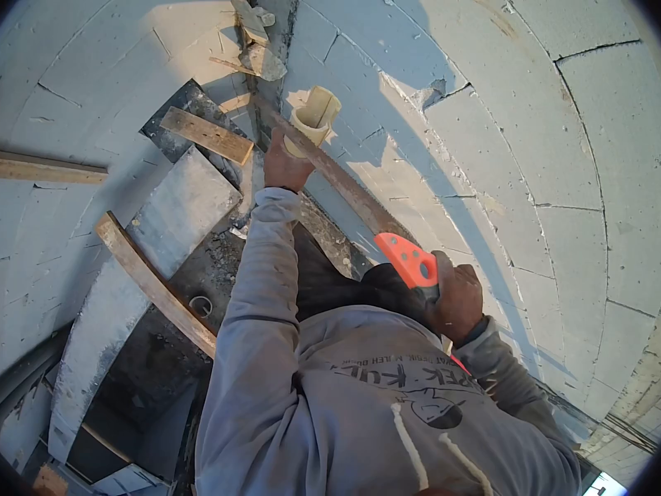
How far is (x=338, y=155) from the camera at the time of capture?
1232 millimetres

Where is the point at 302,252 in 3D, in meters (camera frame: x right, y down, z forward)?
(-0.067, 0.010, 0.616)

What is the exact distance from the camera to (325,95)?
0.333 metres

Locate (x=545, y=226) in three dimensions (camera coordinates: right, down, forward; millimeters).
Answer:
(547, -50, 474)

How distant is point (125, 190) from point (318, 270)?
119.8cm

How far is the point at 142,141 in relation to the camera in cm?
81.0

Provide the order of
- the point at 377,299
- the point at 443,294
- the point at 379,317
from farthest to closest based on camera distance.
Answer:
the point at 377,299, the point at 379,317, the point at 443,294

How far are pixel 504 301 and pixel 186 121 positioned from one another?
5.169 feet

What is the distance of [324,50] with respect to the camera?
61.3 centimetres

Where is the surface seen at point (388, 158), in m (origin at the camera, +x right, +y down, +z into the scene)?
(0.219, -0.336, 0.897)

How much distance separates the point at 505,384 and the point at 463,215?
0.630 m

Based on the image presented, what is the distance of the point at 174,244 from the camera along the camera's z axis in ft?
2.885

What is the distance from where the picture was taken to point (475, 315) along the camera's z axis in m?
0.306

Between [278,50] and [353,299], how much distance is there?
3.020 ft

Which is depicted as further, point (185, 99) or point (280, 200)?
point (185, 99)

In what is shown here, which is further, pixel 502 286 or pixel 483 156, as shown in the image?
pixel 502 286

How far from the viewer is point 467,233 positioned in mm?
838

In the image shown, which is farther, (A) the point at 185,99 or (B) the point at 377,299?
(A) the point at 185,99

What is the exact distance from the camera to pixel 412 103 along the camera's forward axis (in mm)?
561

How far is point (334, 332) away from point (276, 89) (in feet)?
3.887

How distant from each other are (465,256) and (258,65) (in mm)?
1186

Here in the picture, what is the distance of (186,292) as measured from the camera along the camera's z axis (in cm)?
268.4

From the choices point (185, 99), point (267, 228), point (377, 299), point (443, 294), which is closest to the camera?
point (443, 294)
